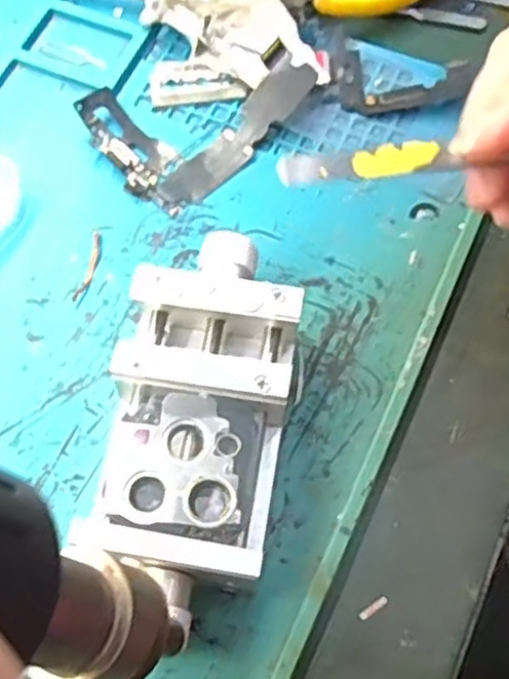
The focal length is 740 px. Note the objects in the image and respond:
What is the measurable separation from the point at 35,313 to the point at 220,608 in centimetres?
12.9

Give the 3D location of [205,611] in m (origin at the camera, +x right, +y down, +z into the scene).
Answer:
(-0.016, 0.087, 0.228)

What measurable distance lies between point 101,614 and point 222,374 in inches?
4.35

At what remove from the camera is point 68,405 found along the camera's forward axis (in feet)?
0.856

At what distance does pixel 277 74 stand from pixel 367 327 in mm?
112

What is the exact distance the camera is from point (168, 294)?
24.8 centimetres

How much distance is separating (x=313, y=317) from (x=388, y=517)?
78 mm

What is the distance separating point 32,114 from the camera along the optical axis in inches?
12.52

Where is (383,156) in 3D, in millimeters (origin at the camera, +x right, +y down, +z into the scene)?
(36, -51, 225)

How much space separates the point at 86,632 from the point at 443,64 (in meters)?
0.284

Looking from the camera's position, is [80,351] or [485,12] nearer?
[80,351]

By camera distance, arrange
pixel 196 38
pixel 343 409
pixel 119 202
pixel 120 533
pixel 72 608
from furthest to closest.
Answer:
1. pixel 196 38
2. pixel 119 202
3. pixel 343 409
4. pixel 120 533
5. pixel 72 608

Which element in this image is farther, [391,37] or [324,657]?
[391,37]

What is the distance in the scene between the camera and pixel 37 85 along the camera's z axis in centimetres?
32.6

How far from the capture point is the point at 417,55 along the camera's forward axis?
0.340 meters

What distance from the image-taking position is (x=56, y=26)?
0.343m

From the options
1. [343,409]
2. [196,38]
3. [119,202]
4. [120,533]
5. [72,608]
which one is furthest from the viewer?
[196,38]

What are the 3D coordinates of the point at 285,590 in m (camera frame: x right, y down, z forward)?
(0.010, 0.081, 0.233)

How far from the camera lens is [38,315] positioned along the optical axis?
0.910 feet

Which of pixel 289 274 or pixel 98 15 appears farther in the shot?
pixel 98 15

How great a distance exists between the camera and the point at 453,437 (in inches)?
10.39

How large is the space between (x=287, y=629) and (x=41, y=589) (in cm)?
14.6

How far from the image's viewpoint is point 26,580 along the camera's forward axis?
0.312 ft
